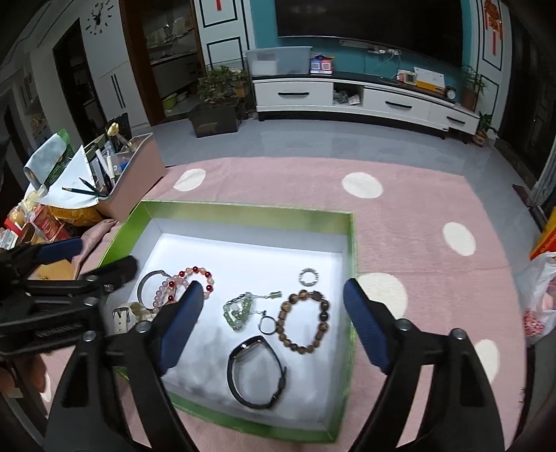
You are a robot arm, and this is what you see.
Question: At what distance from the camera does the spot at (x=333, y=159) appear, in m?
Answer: 0.38

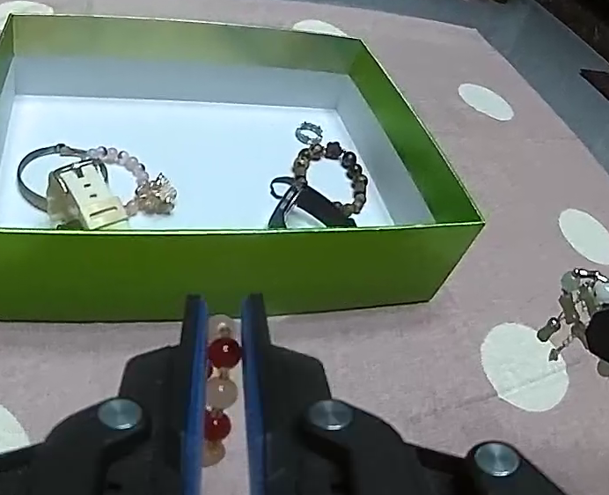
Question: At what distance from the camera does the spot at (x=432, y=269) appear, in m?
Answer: 0.32

